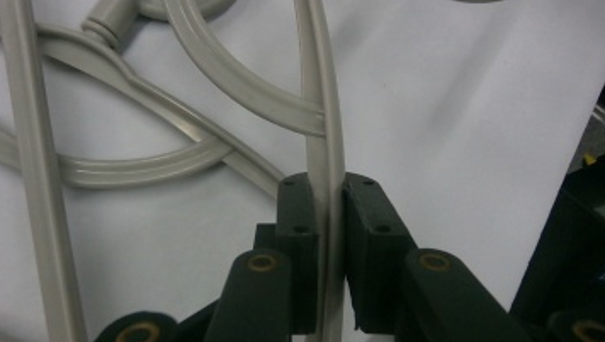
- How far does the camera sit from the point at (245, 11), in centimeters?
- I'd say 15.8 cm.
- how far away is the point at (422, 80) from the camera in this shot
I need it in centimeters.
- Somewhere near 17.2 cm.
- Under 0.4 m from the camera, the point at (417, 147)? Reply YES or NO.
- YES
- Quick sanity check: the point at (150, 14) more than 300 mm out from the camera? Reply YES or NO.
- NO
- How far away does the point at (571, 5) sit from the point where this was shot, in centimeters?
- Somewhere near 20.5 cm.
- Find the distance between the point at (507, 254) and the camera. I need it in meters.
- Looks like 0.163 m.
